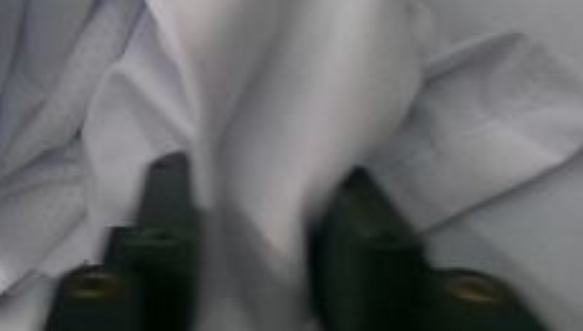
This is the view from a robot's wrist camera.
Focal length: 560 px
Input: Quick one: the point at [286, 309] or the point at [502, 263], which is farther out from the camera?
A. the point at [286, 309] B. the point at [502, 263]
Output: B
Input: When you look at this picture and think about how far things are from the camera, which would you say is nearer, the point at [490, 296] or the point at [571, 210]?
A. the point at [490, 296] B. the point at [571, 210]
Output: A
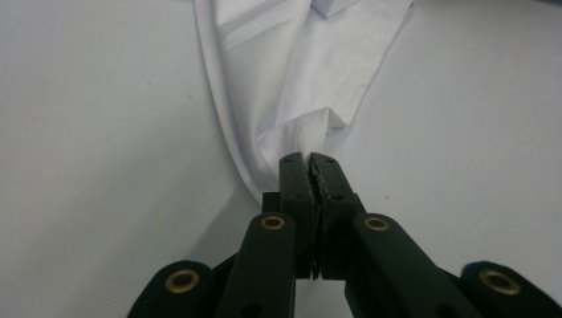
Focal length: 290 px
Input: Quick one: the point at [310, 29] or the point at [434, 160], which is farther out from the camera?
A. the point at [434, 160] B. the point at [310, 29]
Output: B
